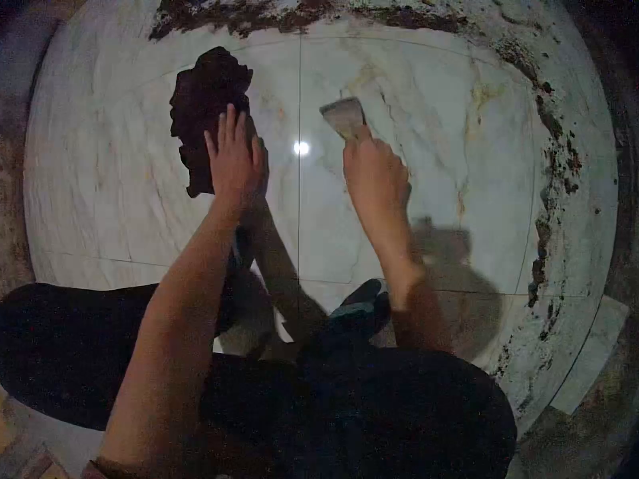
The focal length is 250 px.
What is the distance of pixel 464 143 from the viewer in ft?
1.244

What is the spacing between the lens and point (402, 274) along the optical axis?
0.277m

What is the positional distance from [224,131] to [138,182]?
0.968 feet

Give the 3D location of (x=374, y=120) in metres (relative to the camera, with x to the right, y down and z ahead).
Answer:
(0.100, -0.214, 0.393)

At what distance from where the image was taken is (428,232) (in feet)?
1.384

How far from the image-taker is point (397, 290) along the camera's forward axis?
0.912 feet

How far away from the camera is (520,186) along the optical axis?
14.88 inches

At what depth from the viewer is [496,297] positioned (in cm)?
42.8

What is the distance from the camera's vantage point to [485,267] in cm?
41.7

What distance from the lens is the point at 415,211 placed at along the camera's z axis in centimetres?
41.8

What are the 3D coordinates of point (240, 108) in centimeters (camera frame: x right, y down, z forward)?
(-13.7, -24.3, 38.5)

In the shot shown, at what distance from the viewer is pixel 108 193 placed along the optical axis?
487mm

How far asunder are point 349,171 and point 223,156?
21.8cm

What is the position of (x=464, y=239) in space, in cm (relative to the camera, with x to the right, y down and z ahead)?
(28.0, -0.6, 41.5)
